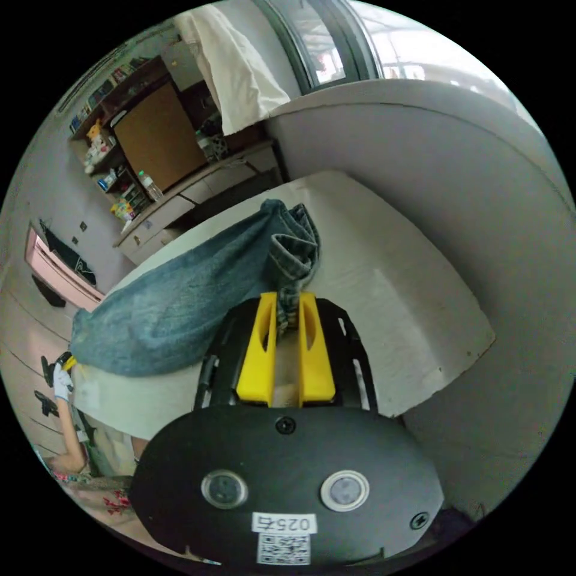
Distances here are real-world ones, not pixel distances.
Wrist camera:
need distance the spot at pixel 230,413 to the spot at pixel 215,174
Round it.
around 44 inches
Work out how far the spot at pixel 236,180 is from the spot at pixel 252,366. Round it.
around 43 inches
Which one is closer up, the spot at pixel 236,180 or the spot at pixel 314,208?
the spot at pixel 314,208
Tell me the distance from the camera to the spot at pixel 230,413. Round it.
around 2 inches
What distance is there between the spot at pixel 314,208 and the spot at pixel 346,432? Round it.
around 10 inches
